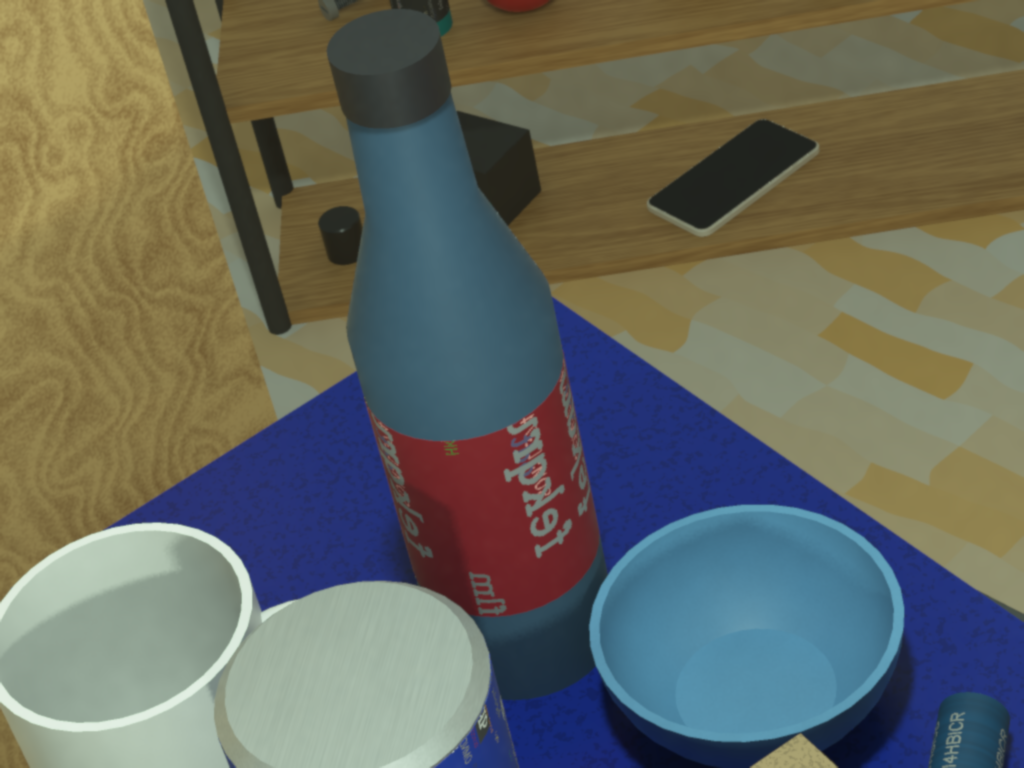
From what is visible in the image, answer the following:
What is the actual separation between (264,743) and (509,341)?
0.431 ft

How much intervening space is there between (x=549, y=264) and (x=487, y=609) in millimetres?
1335

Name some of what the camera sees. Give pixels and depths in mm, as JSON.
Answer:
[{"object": "bowl", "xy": [747, 632], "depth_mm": 720}, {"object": "mug", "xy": [124, 648], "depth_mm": 710}]

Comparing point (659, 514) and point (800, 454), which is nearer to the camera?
point (659, 514)

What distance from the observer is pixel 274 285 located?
6.548ft

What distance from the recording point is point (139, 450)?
101.4 centimetres

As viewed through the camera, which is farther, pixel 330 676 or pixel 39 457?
pixel 39 457

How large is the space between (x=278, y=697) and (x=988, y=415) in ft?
4.248

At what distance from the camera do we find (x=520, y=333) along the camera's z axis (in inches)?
24.89

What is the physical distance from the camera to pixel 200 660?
2.357 ft

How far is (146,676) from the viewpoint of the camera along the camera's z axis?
0.720m

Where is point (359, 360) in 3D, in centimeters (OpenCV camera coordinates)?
(-4.3, -0.7, 64.3)

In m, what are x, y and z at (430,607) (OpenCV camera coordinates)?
(-0.022, 0.060, 0.605)

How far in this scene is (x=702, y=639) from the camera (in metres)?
0.719

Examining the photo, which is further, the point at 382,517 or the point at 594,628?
the point at 382,517

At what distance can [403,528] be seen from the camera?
0.693 meters

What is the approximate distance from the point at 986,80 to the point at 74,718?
5.134 ft

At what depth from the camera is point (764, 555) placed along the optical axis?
719 mm
